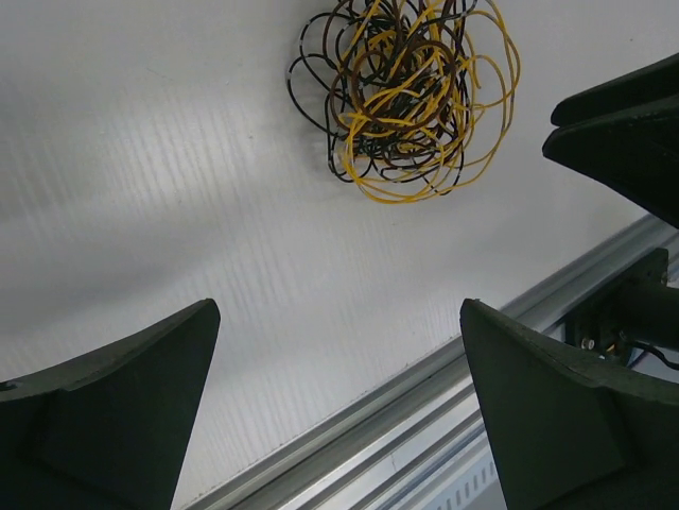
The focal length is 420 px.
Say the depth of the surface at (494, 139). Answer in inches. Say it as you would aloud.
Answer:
twelve inches
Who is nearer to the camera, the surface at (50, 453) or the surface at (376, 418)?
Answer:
the surface at (50, 453)
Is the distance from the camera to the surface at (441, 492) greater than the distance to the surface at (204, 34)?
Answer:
yes
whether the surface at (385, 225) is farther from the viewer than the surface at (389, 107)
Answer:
yes
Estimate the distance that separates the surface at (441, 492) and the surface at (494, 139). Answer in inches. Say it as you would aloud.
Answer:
eleven inches
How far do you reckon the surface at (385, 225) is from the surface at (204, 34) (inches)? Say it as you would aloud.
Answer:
six inches
